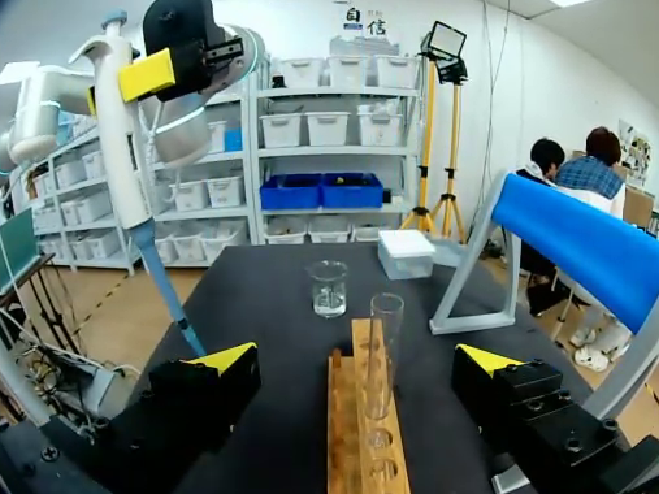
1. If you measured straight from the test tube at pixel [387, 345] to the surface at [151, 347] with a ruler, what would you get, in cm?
About 173.3 cm, straight-line.
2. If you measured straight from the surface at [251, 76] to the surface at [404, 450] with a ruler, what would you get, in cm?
About 200.5 cm, straight-line.
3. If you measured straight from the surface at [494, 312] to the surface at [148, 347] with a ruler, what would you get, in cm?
About 176.9 cm, straight-line.
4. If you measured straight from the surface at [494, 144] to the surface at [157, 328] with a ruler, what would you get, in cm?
About 318.5 cm, straight-line.
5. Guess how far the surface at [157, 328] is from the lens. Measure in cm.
Maybe 150.8 cm.
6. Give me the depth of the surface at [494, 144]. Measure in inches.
Around 85.4 in.
